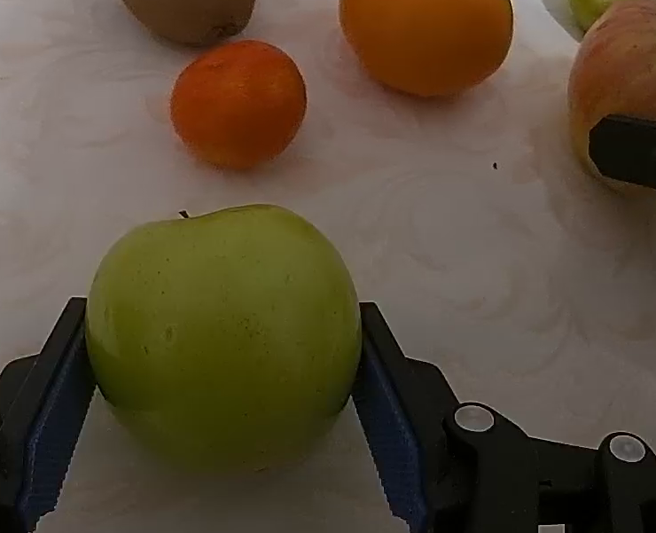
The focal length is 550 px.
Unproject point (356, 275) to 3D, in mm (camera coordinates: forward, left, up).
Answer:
(149, -8, -2)

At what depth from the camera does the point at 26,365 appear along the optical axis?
3.43 inches

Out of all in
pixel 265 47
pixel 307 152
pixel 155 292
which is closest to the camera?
pixel 155 292

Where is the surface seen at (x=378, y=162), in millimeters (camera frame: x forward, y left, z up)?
(166, -16, 31)

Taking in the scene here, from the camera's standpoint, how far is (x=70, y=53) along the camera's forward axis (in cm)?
16.4

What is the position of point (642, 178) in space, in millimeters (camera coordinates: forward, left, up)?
(134, -89, 20)

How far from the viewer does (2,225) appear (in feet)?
0.441

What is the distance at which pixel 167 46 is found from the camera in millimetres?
172

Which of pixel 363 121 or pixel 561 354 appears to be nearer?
pixel 561 354

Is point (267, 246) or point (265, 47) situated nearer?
point (267, 246)

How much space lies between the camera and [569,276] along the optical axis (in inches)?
6.34

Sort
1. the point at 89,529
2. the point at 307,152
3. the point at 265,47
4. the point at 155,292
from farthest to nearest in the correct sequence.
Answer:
1. the point at 307,152
2. the point at 265,47
3. the point at 89,529
4. the point at 155,292

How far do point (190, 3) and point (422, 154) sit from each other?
0.088m

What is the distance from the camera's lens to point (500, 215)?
166 mm

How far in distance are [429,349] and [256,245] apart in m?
0.068

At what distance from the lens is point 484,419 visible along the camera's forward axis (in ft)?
0.277

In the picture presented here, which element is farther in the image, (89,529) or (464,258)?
(464,258)

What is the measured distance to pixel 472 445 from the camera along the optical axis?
0.079 metres

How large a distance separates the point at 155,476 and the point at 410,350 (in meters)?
0.071

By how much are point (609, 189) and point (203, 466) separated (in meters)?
0.162

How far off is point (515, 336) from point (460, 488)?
0.269ft

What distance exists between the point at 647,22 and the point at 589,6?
0.077 m

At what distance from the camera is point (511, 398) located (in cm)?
14.1
